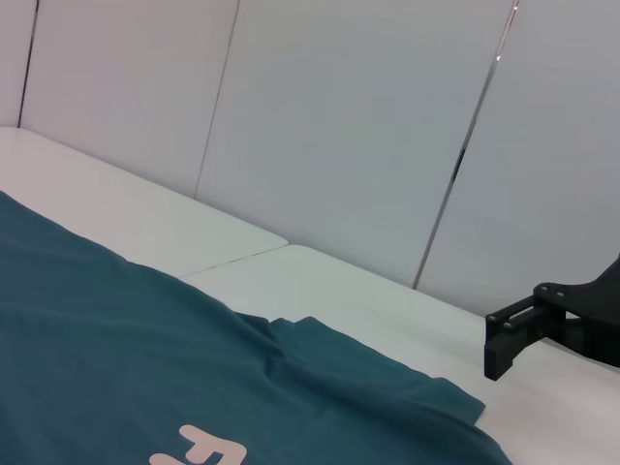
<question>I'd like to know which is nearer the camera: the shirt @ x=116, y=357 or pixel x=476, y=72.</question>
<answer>the shirt @ x=116, y=357</answer>
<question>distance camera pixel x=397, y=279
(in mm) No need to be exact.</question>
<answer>831mm</answer>
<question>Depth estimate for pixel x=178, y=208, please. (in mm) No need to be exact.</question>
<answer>875mm</answer>
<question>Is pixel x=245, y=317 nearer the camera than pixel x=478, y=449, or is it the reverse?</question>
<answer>pixel x=478, y=449</answer>
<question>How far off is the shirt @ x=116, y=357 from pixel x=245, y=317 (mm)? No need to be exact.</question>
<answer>141mm</answer>
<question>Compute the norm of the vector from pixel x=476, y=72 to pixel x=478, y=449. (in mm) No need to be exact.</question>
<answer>495mm</answer>
